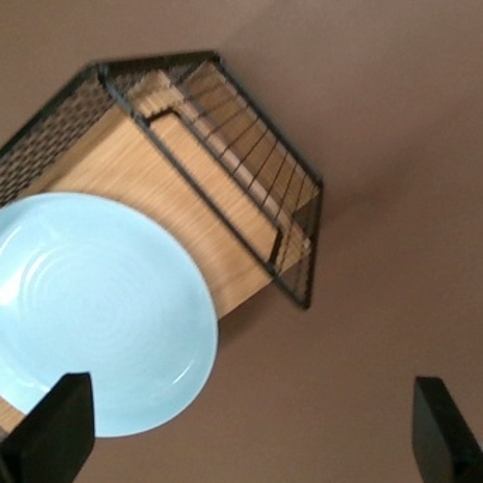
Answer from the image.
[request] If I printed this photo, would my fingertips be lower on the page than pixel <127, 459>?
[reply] No
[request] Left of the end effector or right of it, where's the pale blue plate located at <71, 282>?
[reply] Left
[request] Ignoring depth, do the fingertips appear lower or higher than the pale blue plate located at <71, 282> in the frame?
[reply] Lower
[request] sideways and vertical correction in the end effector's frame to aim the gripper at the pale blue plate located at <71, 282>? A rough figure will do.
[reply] Left 0.13 m; down 0.02 m
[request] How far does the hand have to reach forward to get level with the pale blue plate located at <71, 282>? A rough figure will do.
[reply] 0.19 m
